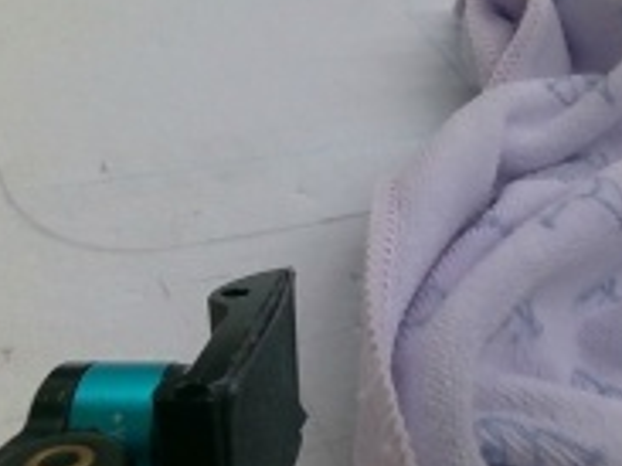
distance from camera to the point at x=290, y=202? Use centimetres. 19.0 cm.
Compute the depth of the point at x=470, y=73 in camera coordinates. Use centimetres. 25.3 cm.
Tell me the distance between the point at x=429, y=154 and the point at x=562, y=56. Use centimetres. 7.9 cm.
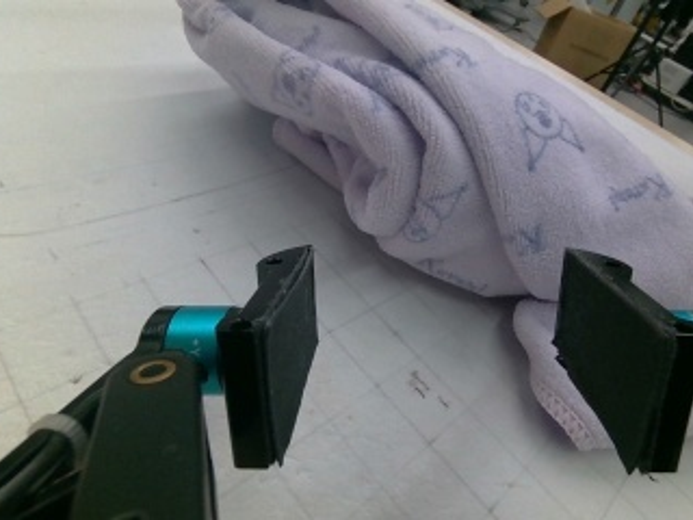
distance from camera to the point at x=520, y=360? Use centimetres. 16.7 cm.
Compute the depth of the towel near x=475, y=152 in camera coordinates. Use centimetres. 15.3 cm.
Tell me the distance between the point at x=520, y=360 and the towel near x=475, y=152. Use centimetres. 7.7 cm.
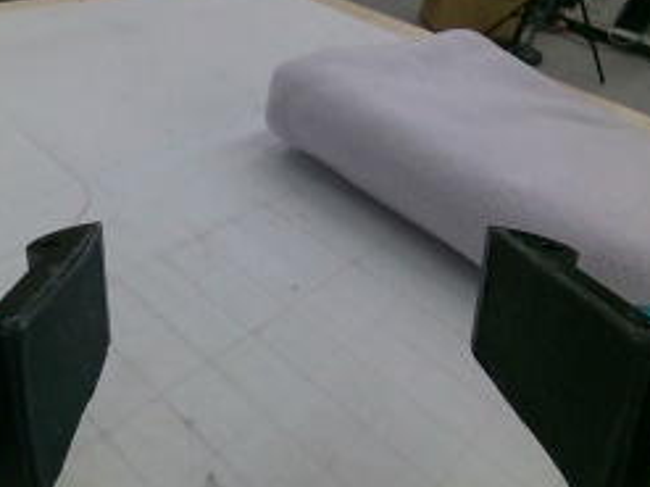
distance from camera to the towel near x=522, y=161? Use centimetres. 24.5 cm.
Compute the depth of the point at x=527, y=180 in camera coordinates. Use centimetres. 22.8 cm.
Tell me the distance between the point at x=601, y=222 and the towel near x=522, y=161. Use centimetres. 4.3 cm.
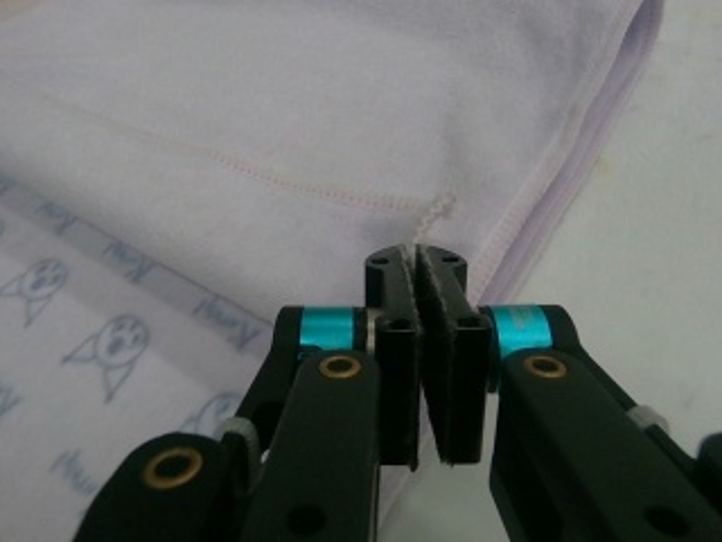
distance from camera to the towel near x=278, y=91? Use centimetres. 21.8 cm.
Compute the depth of the point at x=95, y=348 in camera coordinates. Use centimetres. 16.4 cm.
Tell me the distance between the towel near x=278, y=91 and the point at x=423, y=468. Use centimetres. 17.4 cm.
